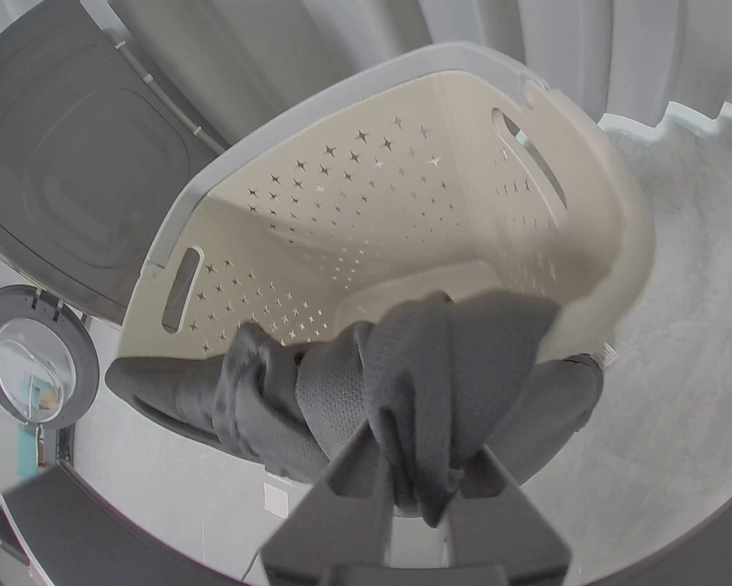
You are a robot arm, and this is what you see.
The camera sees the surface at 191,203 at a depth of 305 mm.
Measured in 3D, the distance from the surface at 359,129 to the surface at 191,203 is 242 mm.
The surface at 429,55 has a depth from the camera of 161 mm.
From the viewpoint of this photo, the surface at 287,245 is 416 mm away.
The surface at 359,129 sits 241 mm from the camera.
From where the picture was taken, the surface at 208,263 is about 328 mm away.
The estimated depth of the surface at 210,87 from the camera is 459 mm.
